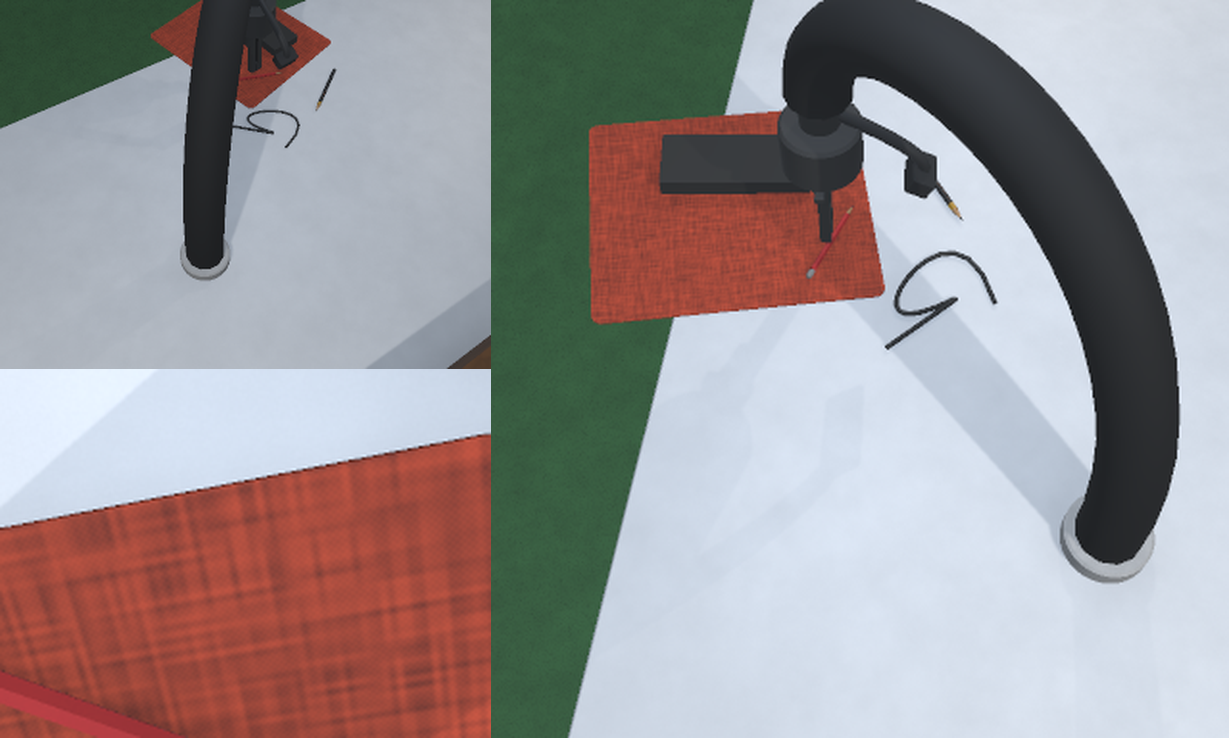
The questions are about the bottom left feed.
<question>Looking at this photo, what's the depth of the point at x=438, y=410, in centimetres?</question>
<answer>~13.0 cm.</answer>
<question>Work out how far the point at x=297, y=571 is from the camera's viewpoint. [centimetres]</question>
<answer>~13.8 cm.</answer>
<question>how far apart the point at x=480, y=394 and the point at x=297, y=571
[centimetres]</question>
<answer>~4.5 cm.</answer>
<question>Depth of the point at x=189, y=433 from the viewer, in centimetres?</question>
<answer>~13.0 cm.</answer>
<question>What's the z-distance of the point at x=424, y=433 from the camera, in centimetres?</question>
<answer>~13.1 cm.</answer>
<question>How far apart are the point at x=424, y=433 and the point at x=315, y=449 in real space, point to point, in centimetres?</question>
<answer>~2.0 cm.</answer>
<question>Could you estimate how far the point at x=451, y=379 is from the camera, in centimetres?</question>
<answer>~12.9 cm.</answer>
